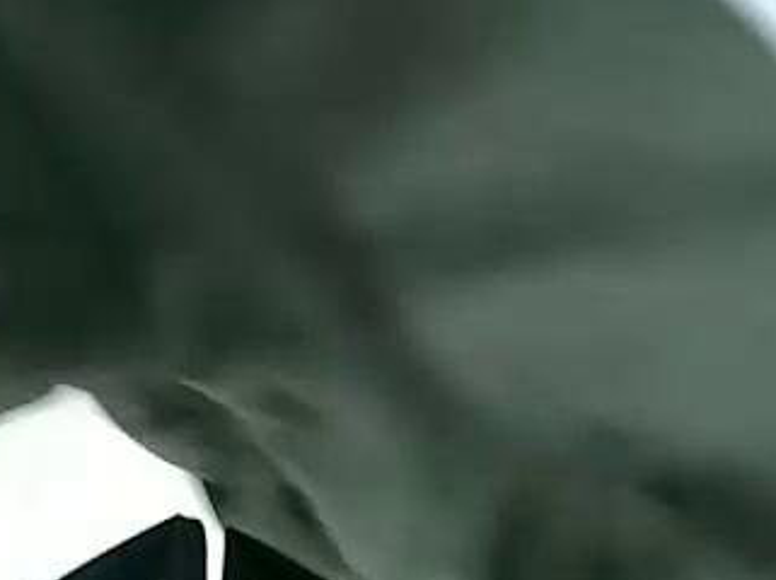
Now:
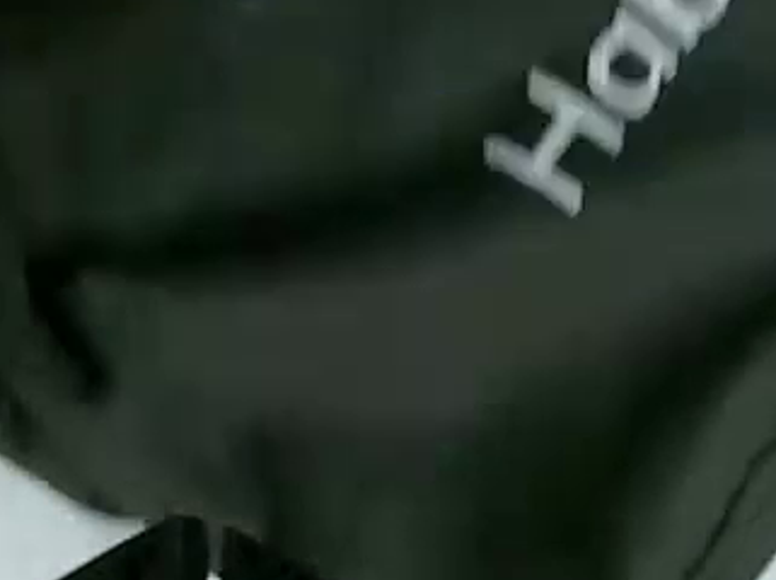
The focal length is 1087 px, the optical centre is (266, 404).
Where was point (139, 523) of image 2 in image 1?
out of view
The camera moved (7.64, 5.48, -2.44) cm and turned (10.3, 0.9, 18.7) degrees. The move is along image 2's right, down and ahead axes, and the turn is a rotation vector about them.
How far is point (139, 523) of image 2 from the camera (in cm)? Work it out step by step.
Match in image 1: out of view, so can't triangulate
Estimated depth ≈ 21.1 cm
